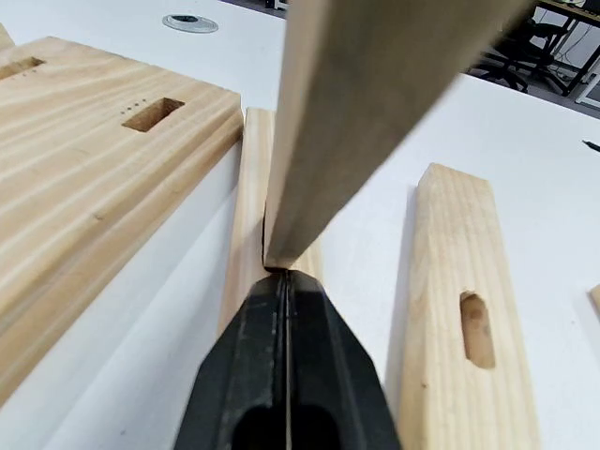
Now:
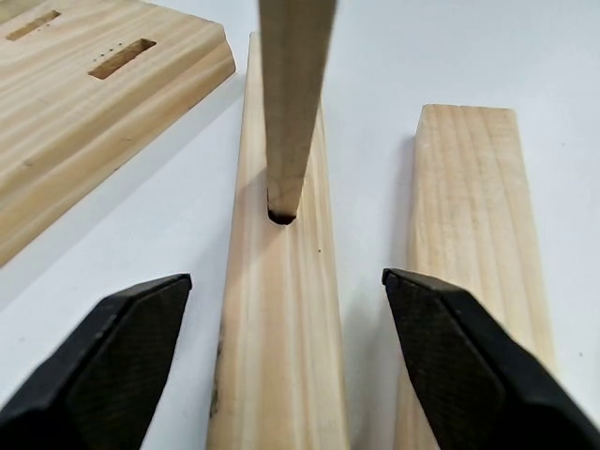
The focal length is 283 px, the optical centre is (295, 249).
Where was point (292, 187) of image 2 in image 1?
moved
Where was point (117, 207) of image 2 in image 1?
[152, 259]
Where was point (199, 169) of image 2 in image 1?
[229, 214]
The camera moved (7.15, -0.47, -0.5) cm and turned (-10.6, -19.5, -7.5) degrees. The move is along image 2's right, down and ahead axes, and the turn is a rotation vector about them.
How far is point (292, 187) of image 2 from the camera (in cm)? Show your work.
In image 1: it moved, so can't triangulate
Estimated depth ≈ 8.7 cm
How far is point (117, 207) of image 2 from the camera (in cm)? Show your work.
In image 1: (152, 259)
Lens distortion: small
Corrected for the turn = (152, 259) rotated by (10.6, 19.5, 7.5) degrees = (261, 196)
Shift in x = 261 − 117 = 144 px
Pixels from centre = 261 − 295 = -34 px
Depth = (focal length × move right − pixels from centre × move ahead) / shift = (283 × 7.15 − (-34) × (-0.5)) / 144 = (2023.45 − 17) / 144 = 2006.45 / 144 = 13.9 cm
